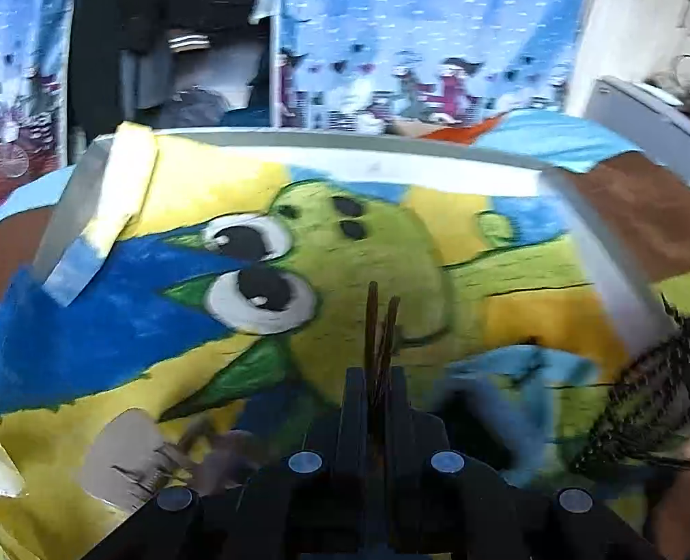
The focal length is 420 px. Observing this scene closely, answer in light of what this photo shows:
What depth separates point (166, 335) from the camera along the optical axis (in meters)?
0.18

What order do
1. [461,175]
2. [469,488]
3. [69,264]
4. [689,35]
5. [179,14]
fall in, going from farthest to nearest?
[689,35]
[179,14]
[461,175]
[69,264]
[469,488]

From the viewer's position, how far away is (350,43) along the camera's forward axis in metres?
0.69

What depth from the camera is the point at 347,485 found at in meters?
0.07

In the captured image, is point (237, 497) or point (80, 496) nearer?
point (237, 497)

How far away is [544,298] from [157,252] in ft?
0.77

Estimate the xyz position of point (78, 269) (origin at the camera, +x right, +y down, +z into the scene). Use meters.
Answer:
(-0.133, -0.004, 0.178)

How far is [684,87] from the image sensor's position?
731 mm

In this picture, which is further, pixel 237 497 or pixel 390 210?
pixel 390 210

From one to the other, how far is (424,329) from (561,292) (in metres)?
0.11

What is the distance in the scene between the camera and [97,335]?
0.17 meters

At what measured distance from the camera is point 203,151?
244mm

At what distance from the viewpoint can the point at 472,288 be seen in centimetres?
24.1

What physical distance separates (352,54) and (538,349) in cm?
70.2

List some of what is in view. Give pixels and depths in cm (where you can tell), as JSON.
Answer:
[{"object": "bead bracelet", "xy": [651, 399]}, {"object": "white-rimmed tray", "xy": [368, 153], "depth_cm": 28.2}]

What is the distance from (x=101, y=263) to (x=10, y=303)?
0.07 m

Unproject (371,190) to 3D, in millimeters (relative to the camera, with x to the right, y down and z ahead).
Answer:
(18, -61, 283)

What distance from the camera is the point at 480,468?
0.07 meters
